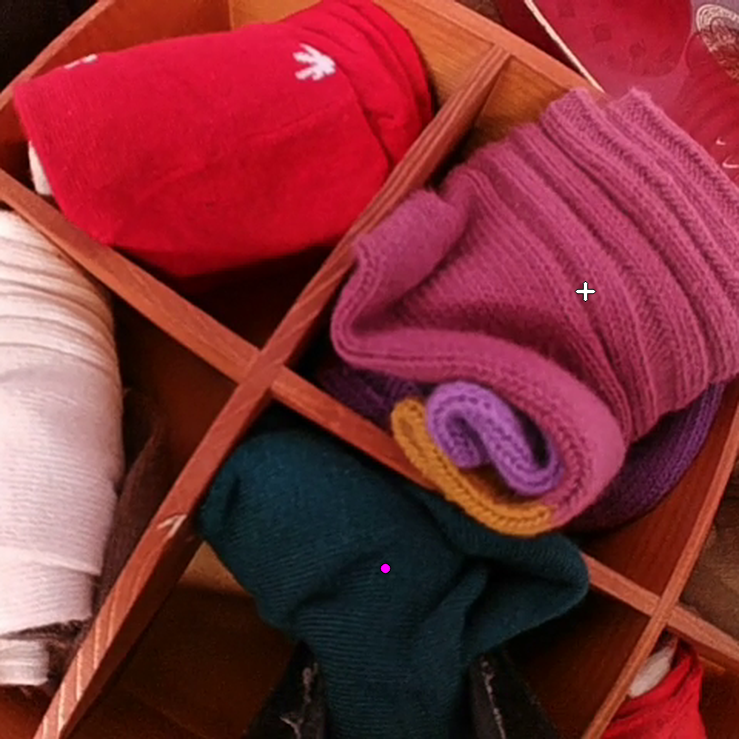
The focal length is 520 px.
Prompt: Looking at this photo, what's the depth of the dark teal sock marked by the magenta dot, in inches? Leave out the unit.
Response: 3

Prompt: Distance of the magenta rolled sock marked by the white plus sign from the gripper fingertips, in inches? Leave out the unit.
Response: 3

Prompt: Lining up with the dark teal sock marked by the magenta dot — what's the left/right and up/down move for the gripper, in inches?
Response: left 0; up 1

